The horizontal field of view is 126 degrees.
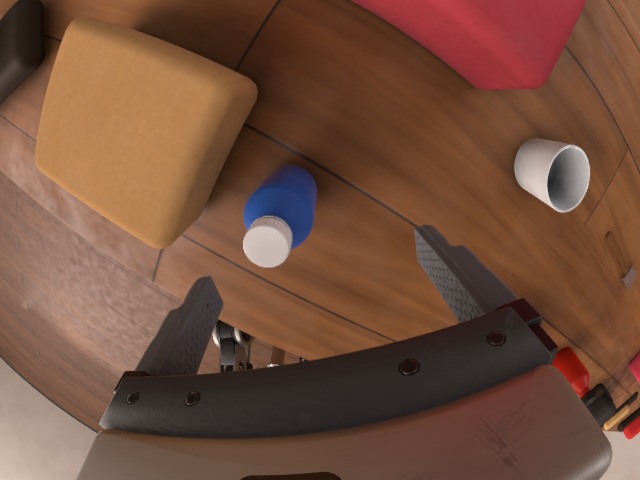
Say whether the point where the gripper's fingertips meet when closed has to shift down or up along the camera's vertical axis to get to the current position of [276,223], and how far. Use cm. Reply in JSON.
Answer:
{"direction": "up", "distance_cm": 2.5}

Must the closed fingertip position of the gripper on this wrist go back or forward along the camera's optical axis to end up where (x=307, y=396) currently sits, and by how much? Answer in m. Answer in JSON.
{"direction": "back", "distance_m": 0.098}

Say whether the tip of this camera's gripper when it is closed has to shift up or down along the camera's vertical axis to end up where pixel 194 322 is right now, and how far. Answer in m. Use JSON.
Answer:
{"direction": "down", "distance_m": 0.022}

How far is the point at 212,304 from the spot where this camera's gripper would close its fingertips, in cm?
5.7

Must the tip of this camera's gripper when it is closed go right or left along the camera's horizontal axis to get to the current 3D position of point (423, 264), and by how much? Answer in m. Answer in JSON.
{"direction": "right", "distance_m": 0.056}

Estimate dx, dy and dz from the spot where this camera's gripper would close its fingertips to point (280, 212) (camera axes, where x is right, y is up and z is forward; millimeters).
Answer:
(-22, 33, 35)

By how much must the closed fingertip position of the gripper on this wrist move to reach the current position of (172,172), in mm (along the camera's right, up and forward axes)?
(-97, 61, 26)

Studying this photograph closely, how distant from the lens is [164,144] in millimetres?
169

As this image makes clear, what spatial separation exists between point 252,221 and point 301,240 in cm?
3.8

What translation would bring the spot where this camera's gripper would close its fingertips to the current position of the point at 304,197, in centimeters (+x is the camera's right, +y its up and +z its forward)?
(-0.7, 4.5, 4.8)

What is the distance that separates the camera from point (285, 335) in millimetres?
355

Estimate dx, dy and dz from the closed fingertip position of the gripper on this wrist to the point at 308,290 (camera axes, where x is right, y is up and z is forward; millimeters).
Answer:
(-9, -42, 172)

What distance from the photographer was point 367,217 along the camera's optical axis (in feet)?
0.933

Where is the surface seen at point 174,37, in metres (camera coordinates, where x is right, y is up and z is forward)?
(-0.140, 0.195, 0.208)

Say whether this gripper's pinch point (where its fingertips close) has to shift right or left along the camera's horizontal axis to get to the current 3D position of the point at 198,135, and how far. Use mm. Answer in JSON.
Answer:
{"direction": "left", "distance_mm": 75}

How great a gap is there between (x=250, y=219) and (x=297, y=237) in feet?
0.114

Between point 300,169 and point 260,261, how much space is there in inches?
4.46

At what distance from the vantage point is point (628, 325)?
1.214 ft

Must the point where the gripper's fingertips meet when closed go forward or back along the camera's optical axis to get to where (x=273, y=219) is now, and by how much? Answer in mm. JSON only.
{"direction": "forward", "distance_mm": 19}

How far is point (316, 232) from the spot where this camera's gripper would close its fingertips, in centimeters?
14.3
